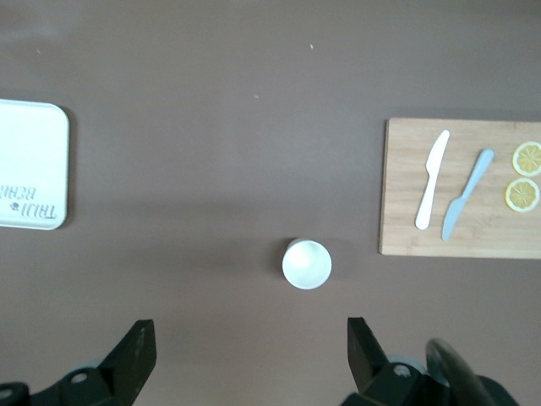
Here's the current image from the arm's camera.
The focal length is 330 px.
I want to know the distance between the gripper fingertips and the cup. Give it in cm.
approx. 42.0 cm
